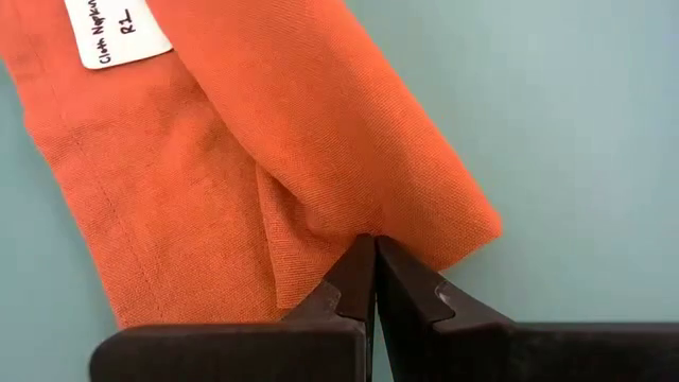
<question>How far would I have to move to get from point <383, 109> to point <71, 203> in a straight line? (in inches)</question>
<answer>4.2</answer>
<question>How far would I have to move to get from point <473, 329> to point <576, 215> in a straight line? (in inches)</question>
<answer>4.4</answer>
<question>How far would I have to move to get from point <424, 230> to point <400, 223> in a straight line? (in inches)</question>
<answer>0.3</answer>
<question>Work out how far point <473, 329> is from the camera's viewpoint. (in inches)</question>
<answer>1.7</answer>
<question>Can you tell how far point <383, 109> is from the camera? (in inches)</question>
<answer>4.1</answer>
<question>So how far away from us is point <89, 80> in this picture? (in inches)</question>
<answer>5.0</answer>
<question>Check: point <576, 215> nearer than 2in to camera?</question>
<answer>nope</answer>
